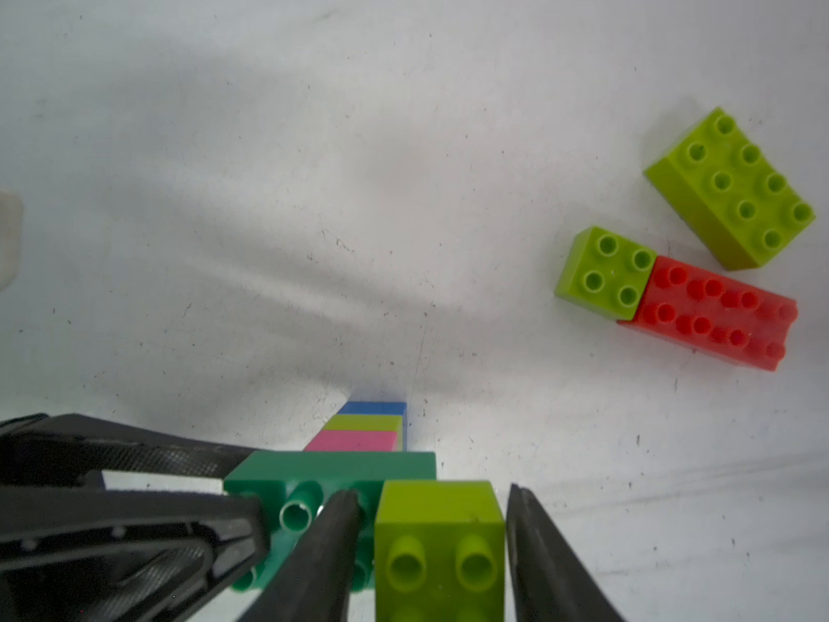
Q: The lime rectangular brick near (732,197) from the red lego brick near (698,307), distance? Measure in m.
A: Best guess: 0.050 metres.
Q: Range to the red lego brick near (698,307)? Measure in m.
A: It's 0.156 metres away.
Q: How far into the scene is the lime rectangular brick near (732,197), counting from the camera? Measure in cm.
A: Maybe 15.8 centimetres.
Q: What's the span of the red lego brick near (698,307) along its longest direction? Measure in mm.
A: around 65 millimetres
